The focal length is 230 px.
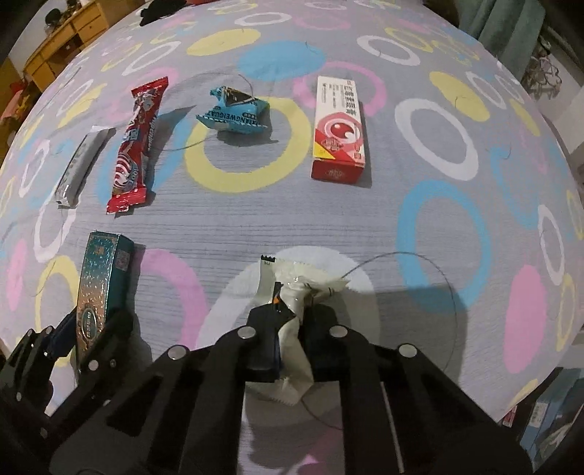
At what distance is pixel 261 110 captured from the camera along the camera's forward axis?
0.524 feet

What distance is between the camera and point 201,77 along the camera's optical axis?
191 millimetres

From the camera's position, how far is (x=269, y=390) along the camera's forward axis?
0.077 meters

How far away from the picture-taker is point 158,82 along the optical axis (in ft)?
0.447

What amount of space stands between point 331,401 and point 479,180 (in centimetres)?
22.3

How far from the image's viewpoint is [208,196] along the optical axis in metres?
0.144

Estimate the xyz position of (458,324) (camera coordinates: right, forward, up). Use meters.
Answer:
(0.116, 0.115, -0.062)

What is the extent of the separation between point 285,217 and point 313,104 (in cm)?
11.3

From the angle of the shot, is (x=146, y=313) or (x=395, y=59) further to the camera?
(x=395, y=59)

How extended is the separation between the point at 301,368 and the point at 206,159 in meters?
0.149

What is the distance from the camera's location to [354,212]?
14.2cm

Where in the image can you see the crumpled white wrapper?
(292, 292)

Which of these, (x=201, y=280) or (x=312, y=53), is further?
(x=312, y=53)

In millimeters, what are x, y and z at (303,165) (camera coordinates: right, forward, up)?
(8, 153, 49)

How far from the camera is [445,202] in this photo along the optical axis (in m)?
0.147

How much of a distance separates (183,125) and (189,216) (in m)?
0.094

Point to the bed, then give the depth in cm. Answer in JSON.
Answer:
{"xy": [456, 219], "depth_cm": 14.2}

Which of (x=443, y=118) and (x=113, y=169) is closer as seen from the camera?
(x=113, y=169)

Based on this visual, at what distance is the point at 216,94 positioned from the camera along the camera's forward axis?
0.151m
